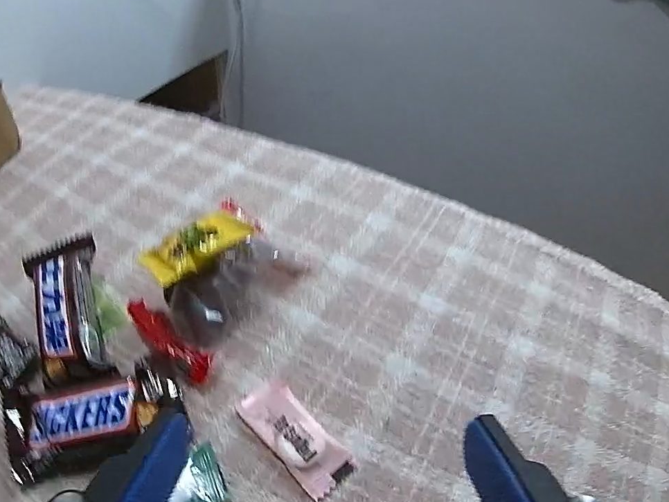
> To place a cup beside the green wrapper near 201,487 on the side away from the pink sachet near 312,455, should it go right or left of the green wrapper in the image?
Left
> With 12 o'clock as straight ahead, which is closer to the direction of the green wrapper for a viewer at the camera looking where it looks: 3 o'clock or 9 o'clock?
9 o'clock
